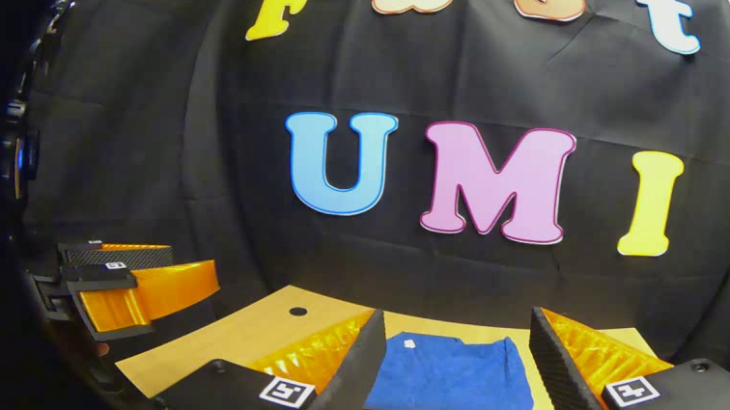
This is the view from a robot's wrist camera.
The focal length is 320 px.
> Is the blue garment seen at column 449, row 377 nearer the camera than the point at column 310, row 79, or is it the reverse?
the blue garment seen at column 449, row 377
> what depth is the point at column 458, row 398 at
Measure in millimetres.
approximately 446 millimetres
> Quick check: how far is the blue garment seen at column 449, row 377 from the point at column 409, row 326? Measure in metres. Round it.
approximately 0.26 metres
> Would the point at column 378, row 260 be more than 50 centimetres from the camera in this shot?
yes
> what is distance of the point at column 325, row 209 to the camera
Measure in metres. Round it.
approximately 0.87 metres
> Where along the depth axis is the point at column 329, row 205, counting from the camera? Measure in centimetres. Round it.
approximately 86 centimetres
